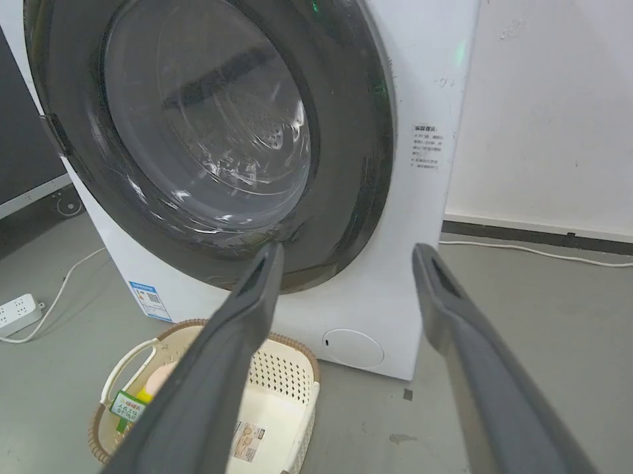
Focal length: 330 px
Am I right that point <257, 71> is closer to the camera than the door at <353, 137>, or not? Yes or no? no
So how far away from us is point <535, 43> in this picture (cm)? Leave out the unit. 63.5
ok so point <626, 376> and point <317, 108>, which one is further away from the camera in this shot point <626, 376>
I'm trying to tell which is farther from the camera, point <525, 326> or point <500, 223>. point <500, 223>
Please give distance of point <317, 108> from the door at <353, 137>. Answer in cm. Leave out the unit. 4.7
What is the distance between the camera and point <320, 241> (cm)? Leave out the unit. 40.3
